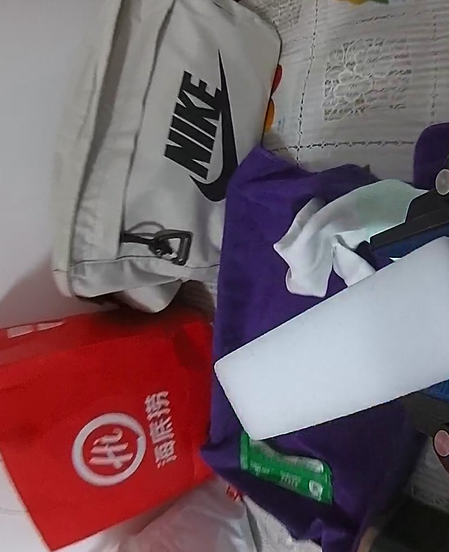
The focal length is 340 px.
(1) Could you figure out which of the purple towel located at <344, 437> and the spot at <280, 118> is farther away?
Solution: I think the spot at <280, 118>.
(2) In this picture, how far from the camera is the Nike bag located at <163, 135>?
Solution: It's 27.1 centimeters away.
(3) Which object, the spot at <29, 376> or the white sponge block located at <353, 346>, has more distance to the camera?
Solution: The spot at <29, 376> sits farther back.
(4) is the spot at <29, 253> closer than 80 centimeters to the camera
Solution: Yep
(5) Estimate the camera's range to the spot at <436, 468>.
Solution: Roughly 19.7 centimeters from the viewpoint.
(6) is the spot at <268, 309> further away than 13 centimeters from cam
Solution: Yep
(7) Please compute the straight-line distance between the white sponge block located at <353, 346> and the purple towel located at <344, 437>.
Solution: Around 22.1 centimeters, point to point.
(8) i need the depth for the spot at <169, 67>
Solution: 26.0 centimeters or so.
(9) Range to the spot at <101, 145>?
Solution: That's 26.9 centimeters.
